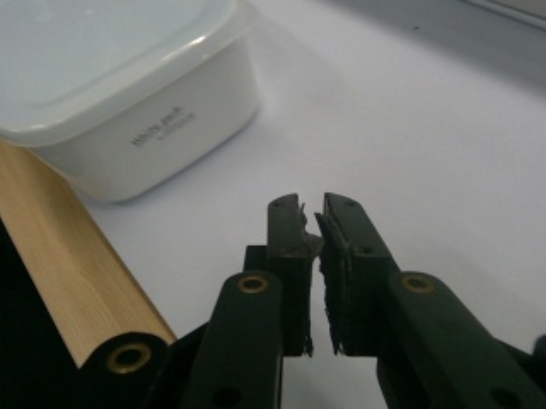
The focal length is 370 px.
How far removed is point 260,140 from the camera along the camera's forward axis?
196 millimetres

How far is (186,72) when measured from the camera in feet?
0.499

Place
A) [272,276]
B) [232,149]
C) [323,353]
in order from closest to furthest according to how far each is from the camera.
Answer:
[272,276] < [323,353] < [232,149]

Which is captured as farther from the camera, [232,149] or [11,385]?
[11,385]

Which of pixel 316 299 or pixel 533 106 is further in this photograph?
pixel 533 106

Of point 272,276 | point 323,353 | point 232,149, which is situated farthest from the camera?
point 232,149

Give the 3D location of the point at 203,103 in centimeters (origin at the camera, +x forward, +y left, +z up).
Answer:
(17.1, 3.2, 4.7)

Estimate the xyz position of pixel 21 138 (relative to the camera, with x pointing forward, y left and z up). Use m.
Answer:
(0.138, 0.093, 0.024)

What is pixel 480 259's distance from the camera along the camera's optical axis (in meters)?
0.146

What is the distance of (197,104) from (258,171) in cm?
4.3

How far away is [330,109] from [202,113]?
0.223 ft

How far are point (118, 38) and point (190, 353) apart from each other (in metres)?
0.140

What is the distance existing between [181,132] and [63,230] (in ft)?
0.310

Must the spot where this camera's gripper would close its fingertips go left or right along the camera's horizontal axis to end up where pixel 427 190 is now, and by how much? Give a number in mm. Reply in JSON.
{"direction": "right", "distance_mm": 58}

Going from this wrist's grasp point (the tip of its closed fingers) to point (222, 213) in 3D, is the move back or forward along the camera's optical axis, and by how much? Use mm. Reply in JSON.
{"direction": "forward", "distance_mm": 66}

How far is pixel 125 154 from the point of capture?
0.168 meters

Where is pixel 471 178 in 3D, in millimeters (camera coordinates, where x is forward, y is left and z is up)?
(163, -89, 12)

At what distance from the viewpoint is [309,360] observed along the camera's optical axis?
0.140 meters

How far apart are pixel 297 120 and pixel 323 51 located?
54 millimetres

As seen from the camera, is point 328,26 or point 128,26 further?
point 328,26

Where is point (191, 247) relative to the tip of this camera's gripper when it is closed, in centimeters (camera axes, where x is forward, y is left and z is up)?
(6.1, 4.8, -1.4)

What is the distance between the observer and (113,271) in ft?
0.615

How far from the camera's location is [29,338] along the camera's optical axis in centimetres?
25.5

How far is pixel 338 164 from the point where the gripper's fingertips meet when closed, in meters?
0.075

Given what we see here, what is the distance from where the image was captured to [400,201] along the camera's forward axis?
16.4cm

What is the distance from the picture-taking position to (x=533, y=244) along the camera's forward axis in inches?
5.69

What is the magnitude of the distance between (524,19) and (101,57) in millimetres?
217
